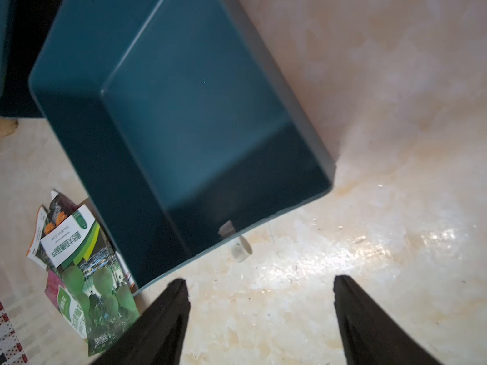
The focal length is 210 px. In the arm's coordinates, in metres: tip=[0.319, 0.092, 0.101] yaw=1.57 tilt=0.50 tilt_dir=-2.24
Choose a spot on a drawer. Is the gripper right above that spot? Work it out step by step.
Drawer: pixel (191, 114)
Going straight down, the gripper lands at: (301, 222)
Offset right in the image ≈ -0.104 m
Offset up in the image ≈ 0.086 m
Image right, in the arm's axes = (cos(yaw), sin(yaw)) = (cos(1.57), sin(1.57)) = (0.001, 1.000)
Image up, in the arm's axes = (-sin(yaw), cos(yaw)) = (-1.000, 0.001)
Move = offset right × image right + offset up × image up = -0.104 × (0.001, 1.000) + 0.086 × (-1.000, 0.001) = (-0.086, -0.104) m
Goal = tip + move = (0.319, 0.092) + (-0.086, -0.104) = (0.233, -0.012) m
Distance to move = √((-0.086)² + (-0.104)²) = 0.135 m
Lined up (within 0.02 m)? 0.135 ≥ 0.02, so no
